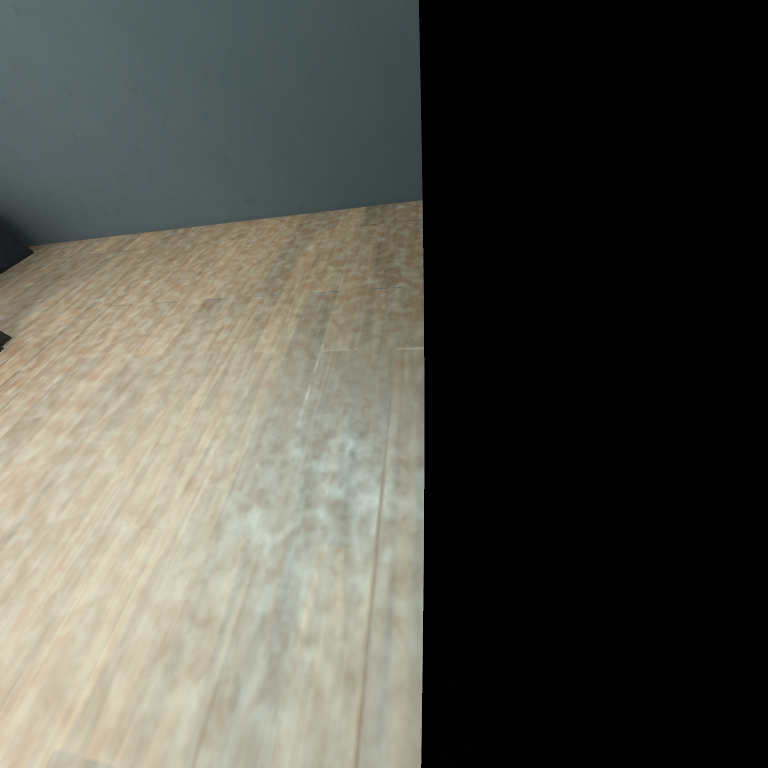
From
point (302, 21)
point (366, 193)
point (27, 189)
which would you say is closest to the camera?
point (302, 21)

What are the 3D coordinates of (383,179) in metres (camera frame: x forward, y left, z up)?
(1.458, 0.003, 1.108)

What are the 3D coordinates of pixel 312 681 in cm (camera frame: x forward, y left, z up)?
(46.1, 12.2, -50.9)

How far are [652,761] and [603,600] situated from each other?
0.151ft

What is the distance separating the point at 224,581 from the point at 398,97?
1854 mm

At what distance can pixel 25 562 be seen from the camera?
0.647m

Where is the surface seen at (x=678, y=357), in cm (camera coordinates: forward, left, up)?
(8.7, -9.6, 0.9)

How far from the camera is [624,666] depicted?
0.112 meters

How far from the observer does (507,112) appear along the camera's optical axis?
27.8 cm

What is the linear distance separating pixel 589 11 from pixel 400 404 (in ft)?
2.202

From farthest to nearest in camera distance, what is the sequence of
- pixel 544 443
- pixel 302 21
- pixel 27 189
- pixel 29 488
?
pixel 27 189 > pixel 302 21 > pixel 29 488 > pixel 544 443

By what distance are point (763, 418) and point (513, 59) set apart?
374mm

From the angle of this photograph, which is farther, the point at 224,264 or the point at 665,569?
the point at 224,264

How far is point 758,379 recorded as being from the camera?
0.066m

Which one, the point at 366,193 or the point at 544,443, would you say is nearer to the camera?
the point at 544,443

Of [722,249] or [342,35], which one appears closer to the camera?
[722,249]

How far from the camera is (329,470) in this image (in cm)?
67.5

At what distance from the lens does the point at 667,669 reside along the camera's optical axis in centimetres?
9.2

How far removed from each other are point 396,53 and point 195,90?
3.068 feet

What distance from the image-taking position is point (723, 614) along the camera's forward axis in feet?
0.244

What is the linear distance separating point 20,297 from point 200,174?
4.023ft

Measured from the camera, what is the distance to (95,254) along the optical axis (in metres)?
1.733

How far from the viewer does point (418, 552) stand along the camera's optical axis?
548 millimetres
